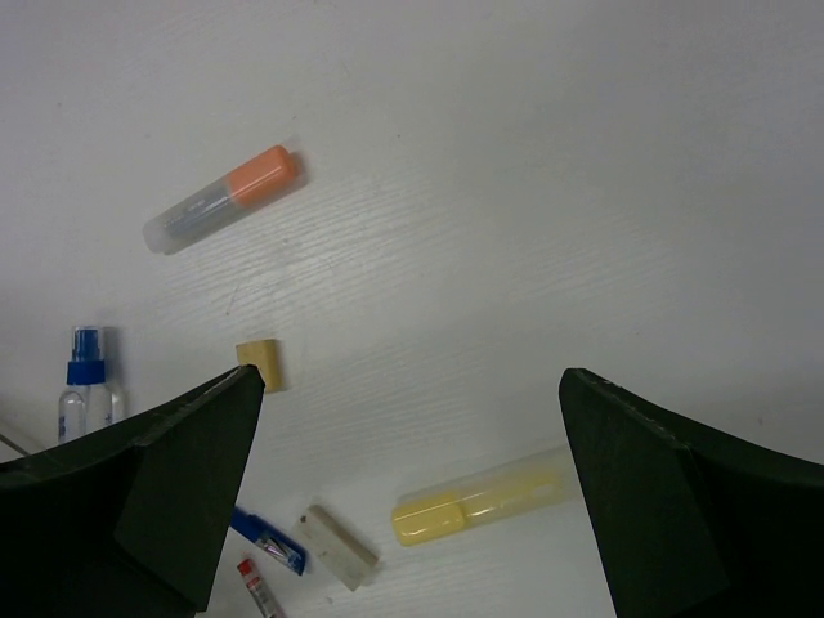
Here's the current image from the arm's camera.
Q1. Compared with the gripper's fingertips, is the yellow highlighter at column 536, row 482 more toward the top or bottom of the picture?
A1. Bottom

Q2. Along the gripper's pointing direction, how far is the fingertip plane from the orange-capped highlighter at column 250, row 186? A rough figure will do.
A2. 18cm

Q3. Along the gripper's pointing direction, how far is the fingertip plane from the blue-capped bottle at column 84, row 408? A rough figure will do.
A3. 9cm

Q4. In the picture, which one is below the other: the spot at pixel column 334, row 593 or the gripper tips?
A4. The spot at pixel column 334, row 593

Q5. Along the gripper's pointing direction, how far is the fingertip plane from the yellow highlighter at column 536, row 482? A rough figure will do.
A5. 3cm

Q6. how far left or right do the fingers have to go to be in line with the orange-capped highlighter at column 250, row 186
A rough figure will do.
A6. Left: 10cm

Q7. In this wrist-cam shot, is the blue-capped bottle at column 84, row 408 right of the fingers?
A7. No

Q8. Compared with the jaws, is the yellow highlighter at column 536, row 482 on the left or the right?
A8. Right

